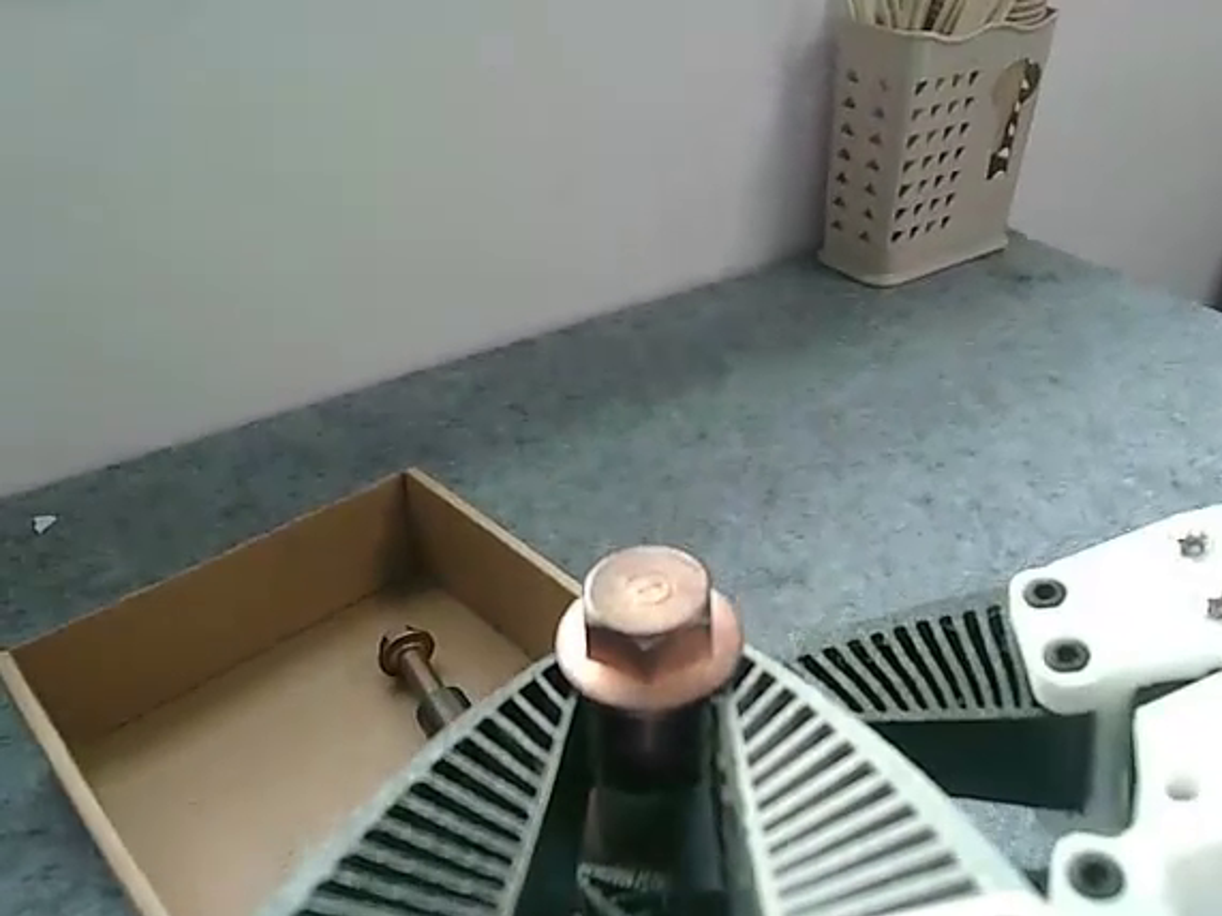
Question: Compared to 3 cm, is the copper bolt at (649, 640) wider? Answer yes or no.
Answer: no

